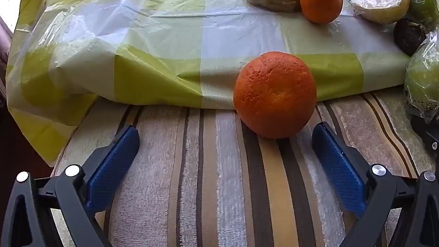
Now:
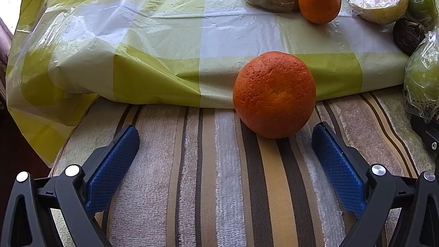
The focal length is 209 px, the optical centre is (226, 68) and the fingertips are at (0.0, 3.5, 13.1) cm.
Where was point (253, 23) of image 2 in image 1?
[254, 23]
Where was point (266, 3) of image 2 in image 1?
[267, 2]
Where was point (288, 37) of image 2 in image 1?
[289, 37]
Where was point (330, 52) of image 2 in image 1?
[331, 52]
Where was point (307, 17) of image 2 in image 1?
[309, 17]
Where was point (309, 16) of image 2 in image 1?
[311, 16]
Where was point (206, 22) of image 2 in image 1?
[207, 22]
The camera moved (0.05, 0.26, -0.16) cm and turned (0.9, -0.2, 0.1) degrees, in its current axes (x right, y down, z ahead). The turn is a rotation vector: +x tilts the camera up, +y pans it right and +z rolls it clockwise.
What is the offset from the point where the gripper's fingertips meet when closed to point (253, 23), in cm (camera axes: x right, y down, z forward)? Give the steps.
Same point in image 1: (254, 23)
Lens distortion: small
Without the rotation = (254, 23) rotated by (-0.9, 0.2, -0.1) degrees = (255, 26)
Disparity in y = 26 - 23 = 3 px, too small to triangulate
Depth ~ 15.9 cm
Right of the camera = (x - centre x) * depth / focal length = (253 - 226) * 15.9 / 209 = 2.1 cm
Down from the camera = (y - centre y) * depth / focal length = (23 - 68) * 15.9 / 209 = -3.4 cm
Offset = (right, down, depth) - fingertips = (2.1, -3.4, 15.9) - (0.0, 3.5, 13.1) = (2.1, -6.9, 2.8) cm
Would closing now pinch that exact spot? no
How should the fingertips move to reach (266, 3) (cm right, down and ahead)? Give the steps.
Same point in image 1: (267, 2)
Lens distortion: small
Without the rotation = (267, 2) rotated by (-0.9, 0.2, -0.1) degrees = (267, 5)
Disparity in y = 5 - 3 = 2 px, too small to triangulate
Depth ~ 16.4 cm
Right of the camera ~ 3.3 cm
Down from the camera ~ -5.3 cm
Offset = (right, down, depth) - fingertips = (3.3, -5.3, 16.4) - (0.0, 3.5, 13.1) = (3.3, -8.8, 3.3) cm
Would closing now pinch that exact spot? no
